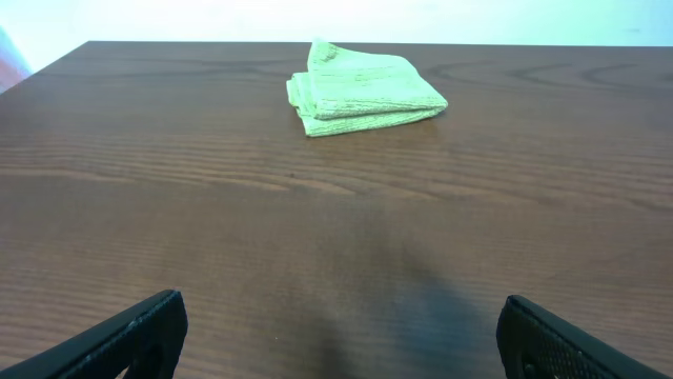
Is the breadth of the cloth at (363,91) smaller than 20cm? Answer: yep
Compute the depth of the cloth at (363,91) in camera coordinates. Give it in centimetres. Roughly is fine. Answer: Maybe 37cm.
